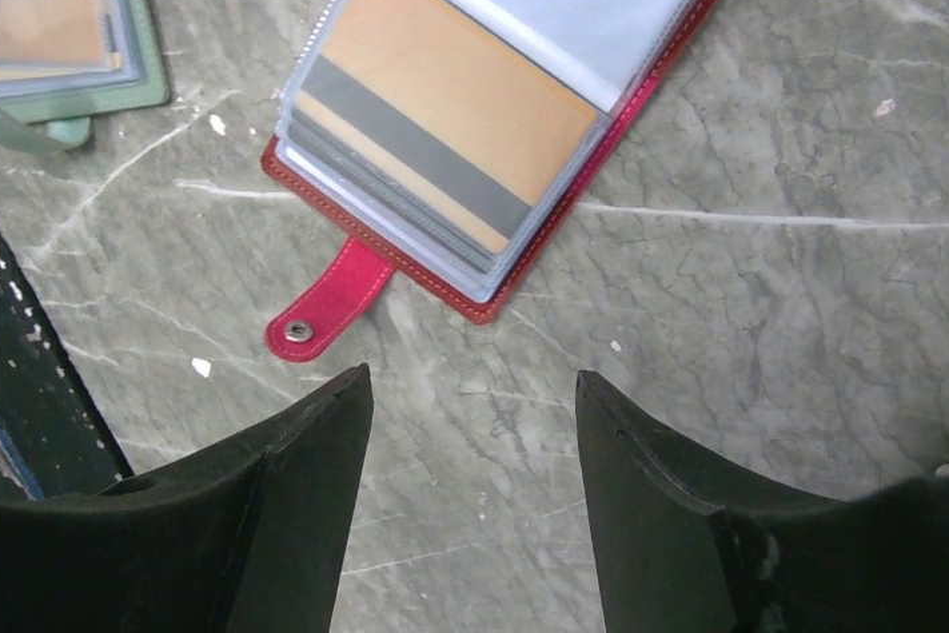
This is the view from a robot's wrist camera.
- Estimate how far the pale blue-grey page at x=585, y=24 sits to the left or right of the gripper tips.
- Right 32mm
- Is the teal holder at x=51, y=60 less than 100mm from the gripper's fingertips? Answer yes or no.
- No
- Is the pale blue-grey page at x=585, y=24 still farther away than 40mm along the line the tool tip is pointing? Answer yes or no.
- Yes
